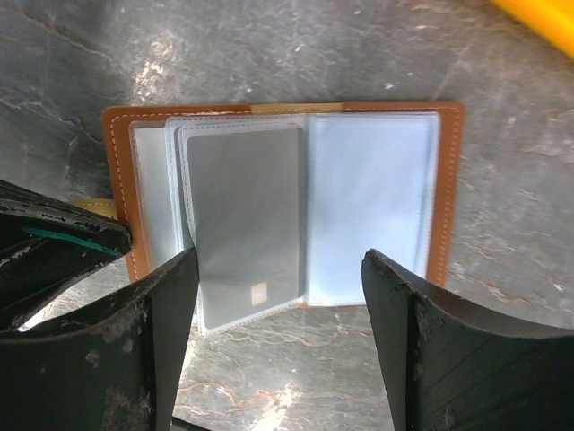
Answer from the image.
### Checking: how far is the point at <215, 406> from my camera right now (centimeters)?
21 centimetres

### Does this frame include the card holder?
yep

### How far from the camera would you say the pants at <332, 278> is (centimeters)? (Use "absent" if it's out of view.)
absent

